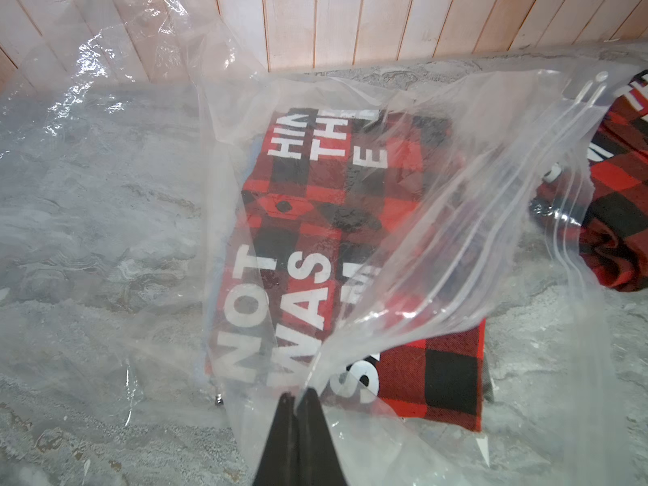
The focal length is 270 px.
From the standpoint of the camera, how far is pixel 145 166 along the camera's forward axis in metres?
0.34

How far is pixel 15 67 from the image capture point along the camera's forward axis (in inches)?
14.88

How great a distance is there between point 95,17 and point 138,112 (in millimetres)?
129

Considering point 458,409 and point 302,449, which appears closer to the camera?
point 302,449

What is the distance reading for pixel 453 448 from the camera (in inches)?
9.05

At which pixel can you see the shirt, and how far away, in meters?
[442,378], 0.233 meters

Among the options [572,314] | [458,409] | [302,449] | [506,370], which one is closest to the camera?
[302,449]

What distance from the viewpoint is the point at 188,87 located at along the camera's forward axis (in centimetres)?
40.6

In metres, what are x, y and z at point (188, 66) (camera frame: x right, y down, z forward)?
(-0.213, -0.257, 0.411)

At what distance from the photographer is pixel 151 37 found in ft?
1.27

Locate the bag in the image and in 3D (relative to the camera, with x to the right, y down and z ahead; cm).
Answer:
(83, 189), at (-30.2, -6.3, 31.4)

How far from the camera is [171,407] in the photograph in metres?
0.22

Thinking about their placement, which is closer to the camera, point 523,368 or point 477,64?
point 523,368

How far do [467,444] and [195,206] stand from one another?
342 millimetres

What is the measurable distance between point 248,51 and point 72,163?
0.30 m

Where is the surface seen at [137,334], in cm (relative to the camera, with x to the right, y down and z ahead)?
(-18.1, 8.3, 24.6)

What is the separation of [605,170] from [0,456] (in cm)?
64.0

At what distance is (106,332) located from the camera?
244mm

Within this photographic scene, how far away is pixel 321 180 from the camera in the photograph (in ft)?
1.02
